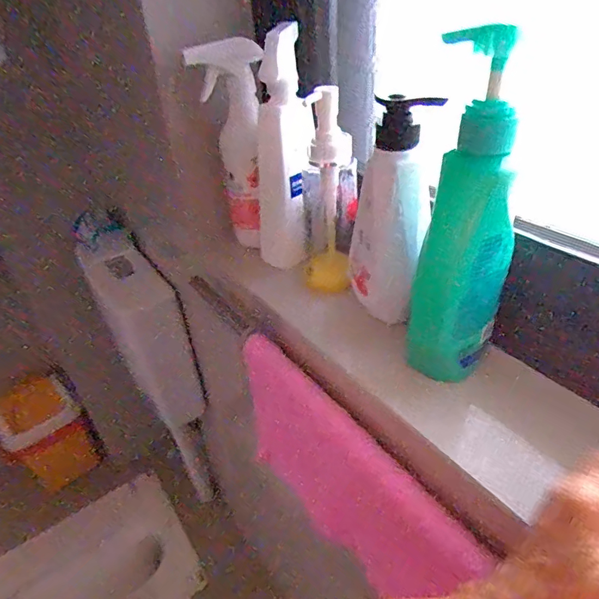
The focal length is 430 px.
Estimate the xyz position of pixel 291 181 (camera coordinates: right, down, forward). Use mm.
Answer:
(-9, -128, 471)

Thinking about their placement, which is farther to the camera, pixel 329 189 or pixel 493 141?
pixel 329 189

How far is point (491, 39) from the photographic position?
0.242 m

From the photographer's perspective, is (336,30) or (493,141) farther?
(336,30)

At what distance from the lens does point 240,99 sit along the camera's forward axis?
488 mm

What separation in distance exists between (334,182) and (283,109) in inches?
3.44

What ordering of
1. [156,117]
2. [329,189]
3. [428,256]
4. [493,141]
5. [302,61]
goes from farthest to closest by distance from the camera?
[302,61] → [329,189] → [156,117] → [428,256] → [493,141]

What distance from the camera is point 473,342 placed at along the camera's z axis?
34.1cm

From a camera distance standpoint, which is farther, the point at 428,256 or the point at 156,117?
the point at 156,117

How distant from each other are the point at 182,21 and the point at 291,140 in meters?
0.164

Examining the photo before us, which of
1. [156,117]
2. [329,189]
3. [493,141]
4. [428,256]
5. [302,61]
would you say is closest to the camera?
[493,141]

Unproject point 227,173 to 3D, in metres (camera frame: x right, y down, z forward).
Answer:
(-0.086, -0.151, 0.518)

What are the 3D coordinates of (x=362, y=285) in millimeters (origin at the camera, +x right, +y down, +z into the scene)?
(60, -13, 412)

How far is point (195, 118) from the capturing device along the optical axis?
487mm

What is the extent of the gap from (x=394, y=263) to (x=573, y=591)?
25.3cm

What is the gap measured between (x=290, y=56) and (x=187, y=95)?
12.0 cm

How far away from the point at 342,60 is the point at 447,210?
0.289 m

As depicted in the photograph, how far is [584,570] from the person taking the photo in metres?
0.190

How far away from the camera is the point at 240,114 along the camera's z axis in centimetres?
49.7

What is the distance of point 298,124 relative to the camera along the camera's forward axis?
0.452 meters

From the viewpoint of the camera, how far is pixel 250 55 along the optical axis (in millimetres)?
475

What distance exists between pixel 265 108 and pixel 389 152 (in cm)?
17.4

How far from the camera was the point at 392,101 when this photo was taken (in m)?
0.332
